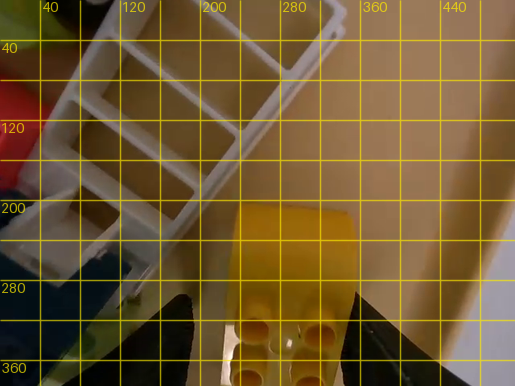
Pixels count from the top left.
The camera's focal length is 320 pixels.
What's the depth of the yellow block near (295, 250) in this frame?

8 cm.

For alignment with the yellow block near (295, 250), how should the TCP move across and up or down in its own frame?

Right: 1 cm and up: 3 cm.

